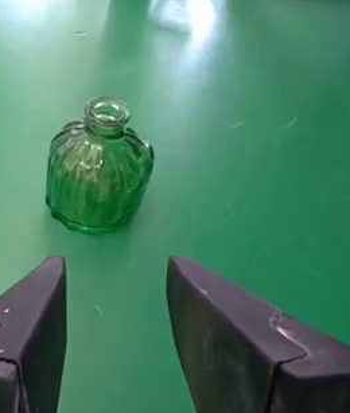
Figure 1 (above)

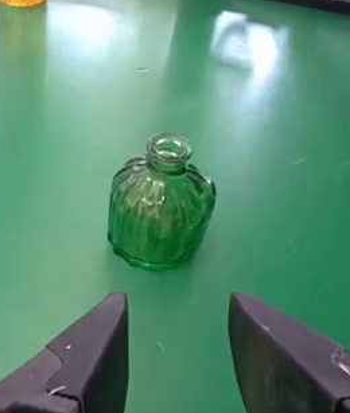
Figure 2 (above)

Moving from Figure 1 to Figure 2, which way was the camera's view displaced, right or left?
Left.
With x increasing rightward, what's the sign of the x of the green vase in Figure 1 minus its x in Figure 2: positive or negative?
Negative.
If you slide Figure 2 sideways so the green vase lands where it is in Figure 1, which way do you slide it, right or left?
Left.
